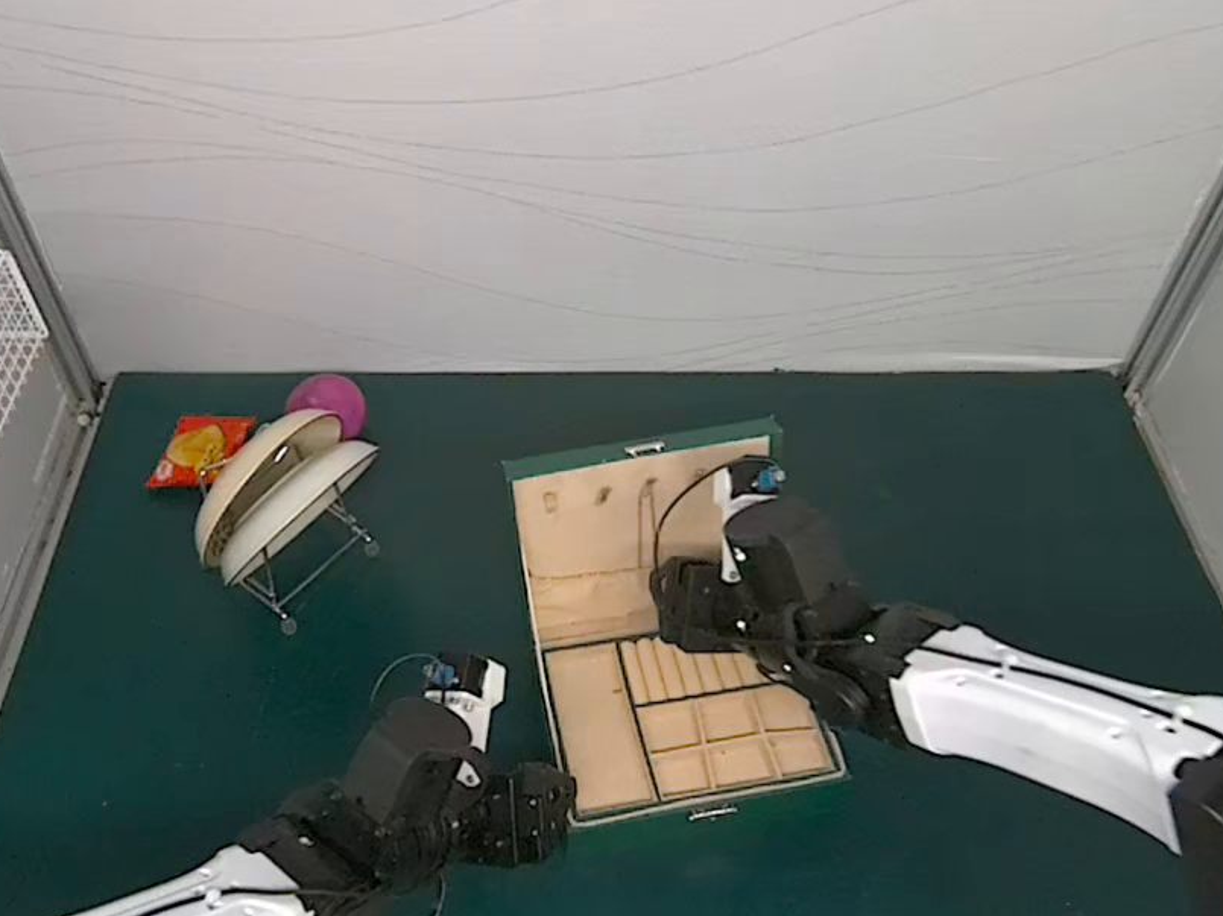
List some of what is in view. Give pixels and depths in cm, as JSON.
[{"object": "pink ball", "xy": [334, 394], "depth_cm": 114.5}, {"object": "wire plate rack", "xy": [339, 529], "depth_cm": 107.8}, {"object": "cream plate front", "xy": [333, 477], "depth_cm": 91.7}, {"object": "red snack packet", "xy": [198, 447], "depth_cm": 114.8}]
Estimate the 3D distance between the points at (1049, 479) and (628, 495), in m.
0.532
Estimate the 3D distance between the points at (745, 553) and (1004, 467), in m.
0.597
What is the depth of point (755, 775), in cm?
89.1
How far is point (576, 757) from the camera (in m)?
0.903
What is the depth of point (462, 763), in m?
0.696
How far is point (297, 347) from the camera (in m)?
1.233
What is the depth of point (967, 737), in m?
0.613
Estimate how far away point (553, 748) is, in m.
0.892
